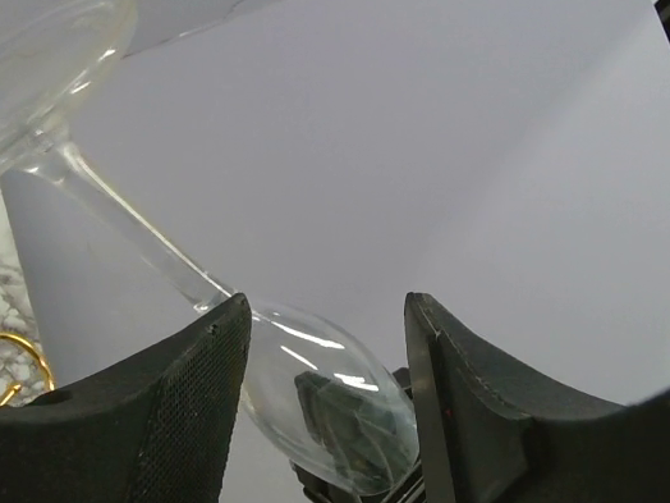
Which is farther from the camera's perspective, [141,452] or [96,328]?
[96,328]

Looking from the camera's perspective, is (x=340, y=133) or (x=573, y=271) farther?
(x=340, y=133)

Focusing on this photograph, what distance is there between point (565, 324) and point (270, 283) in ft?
1.32

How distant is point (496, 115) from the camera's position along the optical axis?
0.66 m

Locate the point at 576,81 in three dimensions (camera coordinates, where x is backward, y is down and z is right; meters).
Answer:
(-0.636, -0.222, 0.315)

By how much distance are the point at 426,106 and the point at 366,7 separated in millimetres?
168

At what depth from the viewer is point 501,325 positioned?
65.8 cm

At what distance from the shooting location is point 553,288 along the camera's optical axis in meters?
0.64

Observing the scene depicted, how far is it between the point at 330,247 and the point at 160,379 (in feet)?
2.02

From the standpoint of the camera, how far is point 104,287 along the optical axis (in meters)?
0.76

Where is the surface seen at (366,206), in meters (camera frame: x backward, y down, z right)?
(-0.692, -0.062, 0.043)

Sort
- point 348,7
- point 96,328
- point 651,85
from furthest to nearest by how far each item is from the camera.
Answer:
point 96,328 → point 348,7 → point 651,85

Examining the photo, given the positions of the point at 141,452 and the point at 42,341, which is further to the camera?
the point at 42,341

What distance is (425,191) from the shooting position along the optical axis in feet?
2.22

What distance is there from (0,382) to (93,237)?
0.23 m

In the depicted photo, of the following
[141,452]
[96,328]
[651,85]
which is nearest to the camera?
[141,452]

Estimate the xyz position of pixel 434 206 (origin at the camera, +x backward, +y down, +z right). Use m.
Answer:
(-0.674, -0.061, 0.134)

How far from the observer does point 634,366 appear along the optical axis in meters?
0.63

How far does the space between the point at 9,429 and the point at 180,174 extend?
0.74 m

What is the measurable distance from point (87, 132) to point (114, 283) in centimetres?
23.5

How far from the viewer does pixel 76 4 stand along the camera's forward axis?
1.954 ft

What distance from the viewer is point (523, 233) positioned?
651 mm

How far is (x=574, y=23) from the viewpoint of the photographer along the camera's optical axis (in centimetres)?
63.6
